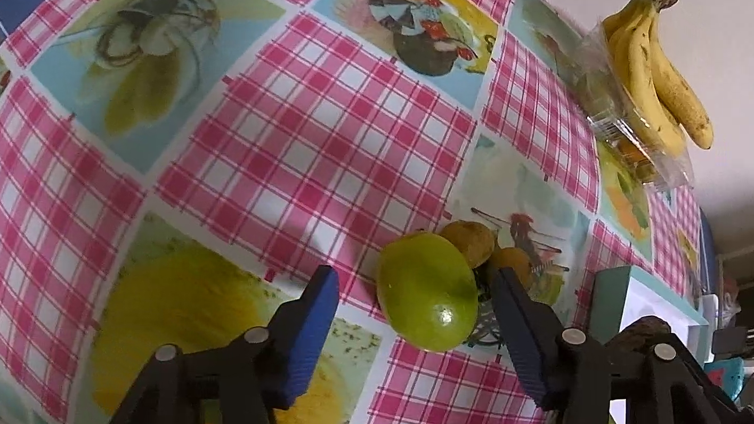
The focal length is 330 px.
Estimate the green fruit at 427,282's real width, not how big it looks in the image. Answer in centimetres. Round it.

Approximately 4 cm.

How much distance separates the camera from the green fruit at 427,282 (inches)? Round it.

Approximately 5 in.

